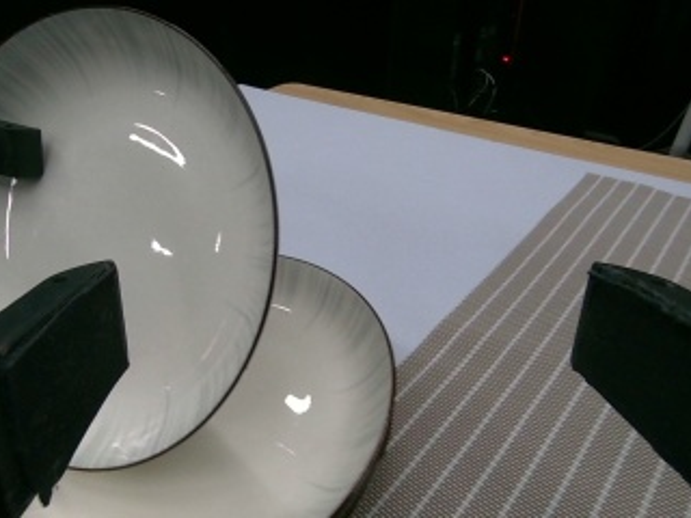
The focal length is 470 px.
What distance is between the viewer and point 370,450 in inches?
6.98

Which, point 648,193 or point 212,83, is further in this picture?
point 648,193

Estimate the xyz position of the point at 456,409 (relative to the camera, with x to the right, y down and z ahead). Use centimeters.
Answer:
(5.3, 7.2, 23.0)

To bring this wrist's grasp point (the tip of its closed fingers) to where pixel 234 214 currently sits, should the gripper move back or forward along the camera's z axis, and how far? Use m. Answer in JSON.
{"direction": "forward", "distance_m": 0.060}

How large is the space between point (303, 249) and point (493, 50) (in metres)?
1.86

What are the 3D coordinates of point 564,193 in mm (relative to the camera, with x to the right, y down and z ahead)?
(174, -53, 390)

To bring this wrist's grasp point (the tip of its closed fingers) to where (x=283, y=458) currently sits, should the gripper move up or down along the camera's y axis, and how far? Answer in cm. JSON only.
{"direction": "down", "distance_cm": 7.8}

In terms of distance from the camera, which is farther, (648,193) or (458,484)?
(648,193)

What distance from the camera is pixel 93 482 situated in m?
0.19

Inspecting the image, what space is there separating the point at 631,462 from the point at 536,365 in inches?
2.26

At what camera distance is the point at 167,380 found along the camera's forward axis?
173mm

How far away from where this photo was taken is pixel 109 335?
0.08 metres

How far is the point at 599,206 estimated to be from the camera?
37.0 centimetres

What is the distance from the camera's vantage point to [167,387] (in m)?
0.17

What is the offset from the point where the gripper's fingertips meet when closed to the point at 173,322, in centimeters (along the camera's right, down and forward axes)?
(-6.7, 1.9, 6.6)

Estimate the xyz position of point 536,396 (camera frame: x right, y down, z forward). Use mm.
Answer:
(92, 66, 234)

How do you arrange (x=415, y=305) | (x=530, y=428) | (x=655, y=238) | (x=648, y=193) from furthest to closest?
(x=648, y=193) > (x=655, y=238) > (x=415, y=305) > (x=530, y=428)

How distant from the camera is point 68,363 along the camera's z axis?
6.7 cm

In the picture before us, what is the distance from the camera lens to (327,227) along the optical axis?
1.197 feet

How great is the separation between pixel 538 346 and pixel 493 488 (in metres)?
0.09

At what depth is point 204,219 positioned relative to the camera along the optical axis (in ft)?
0.59

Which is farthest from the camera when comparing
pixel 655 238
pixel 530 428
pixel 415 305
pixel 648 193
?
pixel 648 193

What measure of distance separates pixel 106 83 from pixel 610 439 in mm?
265

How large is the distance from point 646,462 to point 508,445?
5.4cm

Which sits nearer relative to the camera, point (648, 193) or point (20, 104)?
point (20, 104)

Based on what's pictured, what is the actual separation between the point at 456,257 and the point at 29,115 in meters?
0.26

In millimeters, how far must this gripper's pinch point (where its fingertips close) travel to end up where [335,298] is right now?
130
